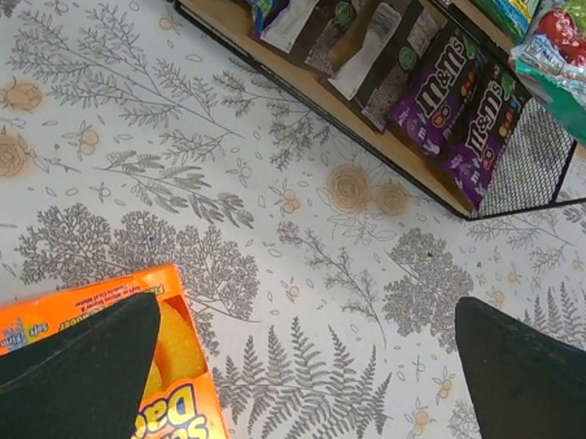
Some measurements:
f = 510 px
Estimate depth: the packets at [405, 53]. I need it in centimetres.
39.9 cm
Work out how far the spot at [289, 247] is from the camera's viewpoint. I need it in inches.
15.0 in
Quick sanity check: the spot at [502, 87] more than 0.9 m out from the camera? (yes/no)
no
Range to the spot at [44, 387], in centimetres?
8.7 cm
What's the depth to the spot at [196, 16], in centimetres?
36.1 cm
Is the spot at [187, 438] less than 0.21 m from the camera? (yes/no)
no
